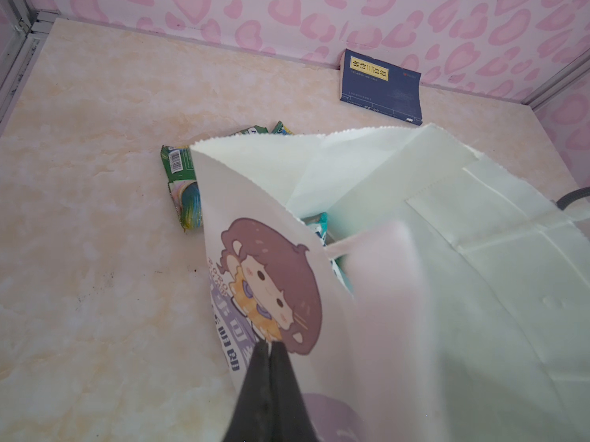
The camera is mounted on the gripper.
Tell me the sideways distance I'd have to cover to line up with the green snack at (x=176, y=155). Left by 5.0 inches.
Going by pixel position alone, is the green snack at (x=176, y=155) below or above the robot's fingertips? Above.
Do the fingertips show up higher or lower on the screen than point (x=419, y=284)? Lower.
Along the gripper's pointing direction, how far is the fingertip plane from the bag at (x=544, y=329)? 1.7 inches.
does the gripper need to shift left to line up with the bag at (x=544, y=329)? No.
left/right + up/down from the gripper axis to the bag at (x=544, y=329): Right by 6.3 inches, then down by 1.6 inches.
